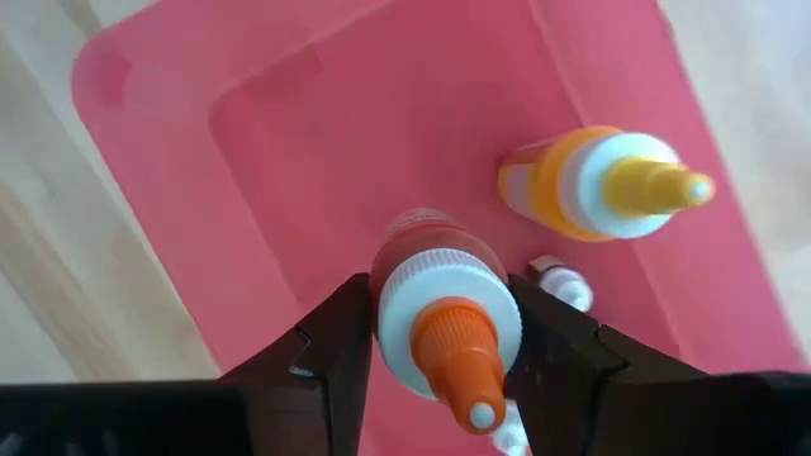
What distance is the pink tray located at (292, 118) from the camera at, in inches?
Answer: 8.0 inches
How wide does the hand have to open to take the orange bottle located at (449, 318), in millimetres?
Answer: 38 millimetres
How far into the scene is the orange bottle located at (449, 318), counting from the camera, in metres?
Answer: 0.076 metres
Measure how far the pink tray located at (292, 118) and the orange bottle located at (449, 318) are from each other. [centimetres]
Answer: 15.8 centimetres
